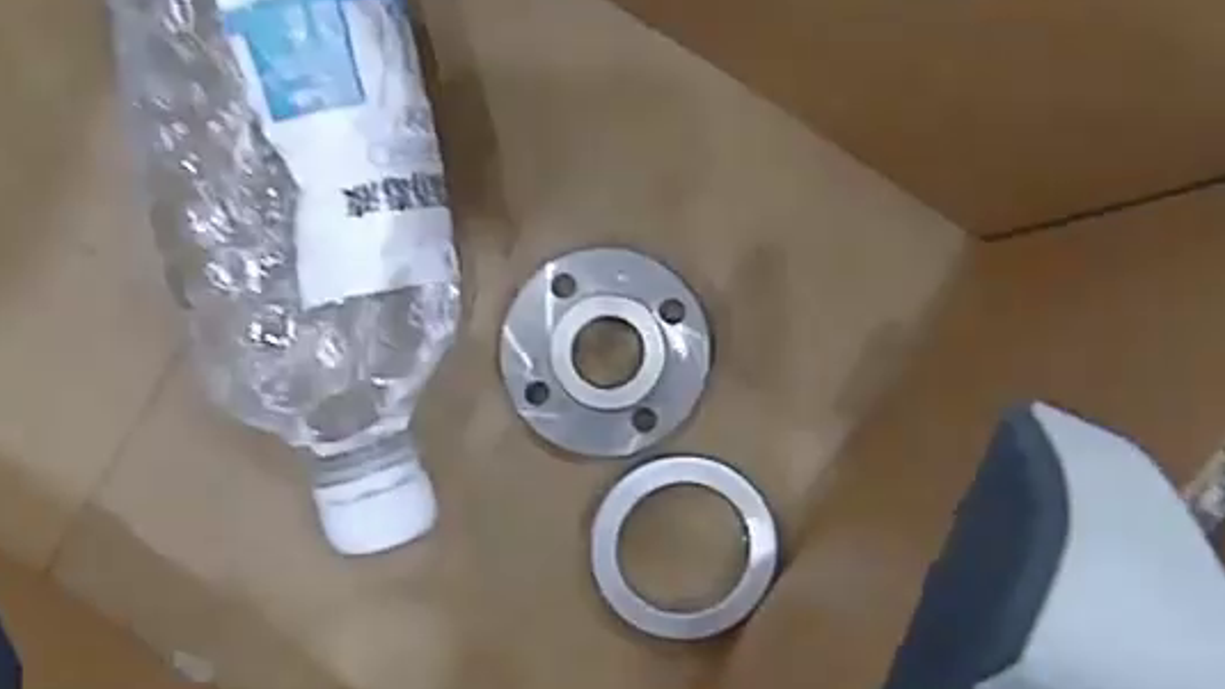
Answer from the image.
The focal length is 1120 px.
**Depth of the metal flange disc located at column 603, row 358 from the viewer, in centimeters? Roughly is fine. Digits only.**
31

**width of the metal flange disc located at column 603, row 358, in centimeters? Roughly is fine. Digits only.**
6

